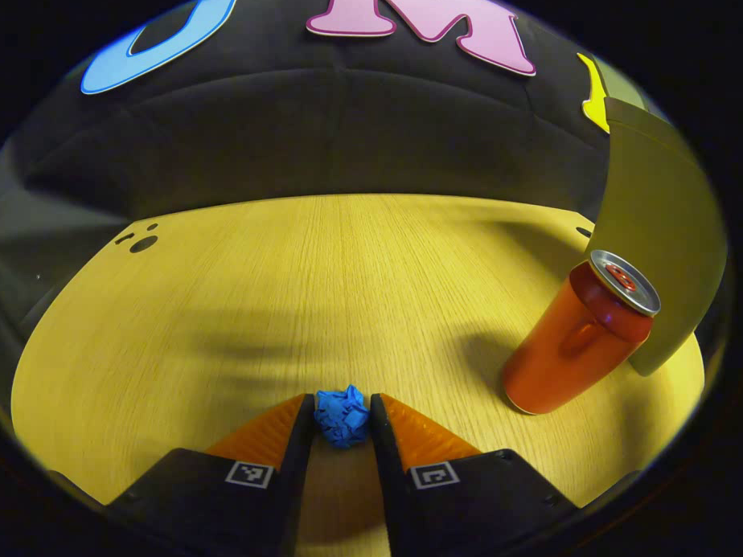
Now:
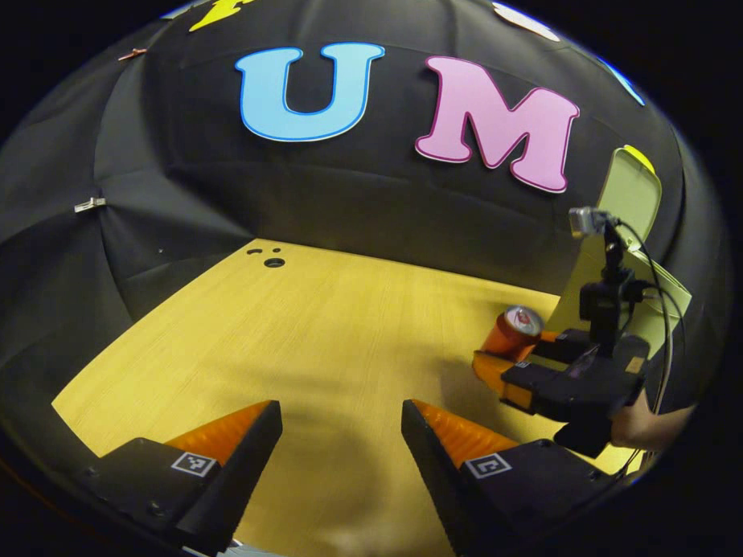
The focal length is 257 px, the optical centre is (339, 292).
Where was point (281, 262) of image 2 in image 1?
[153, 240]
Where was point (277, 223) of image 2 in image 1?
[146, 192]
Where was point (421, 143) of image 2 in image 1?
[316, 22]
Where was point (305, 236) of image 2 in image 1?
[186, 197]
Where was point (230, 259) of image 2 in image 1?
[95, 258]
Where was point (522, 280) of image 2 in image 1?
[505, 192]
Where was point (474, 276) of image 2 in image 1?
[441, 194]
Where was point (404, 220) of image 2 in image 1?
[311, 128]
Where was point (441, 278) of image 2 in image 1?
[395, 205]
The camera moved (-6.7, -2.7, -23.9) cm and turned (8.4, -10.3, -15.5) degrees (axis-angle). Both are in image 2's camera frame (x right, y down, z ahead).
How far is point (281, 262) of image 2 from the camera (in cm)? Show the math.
In image 1: (153, 240)
Lens distortion: too large to triangulate
Estimated depth ≈ 66.7 cm
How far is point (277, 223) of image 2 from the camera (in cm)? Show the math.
In image 1: (146, 192)
Lens distortion: too large to triangulate
Estimated depth ≈ 67.7 cm
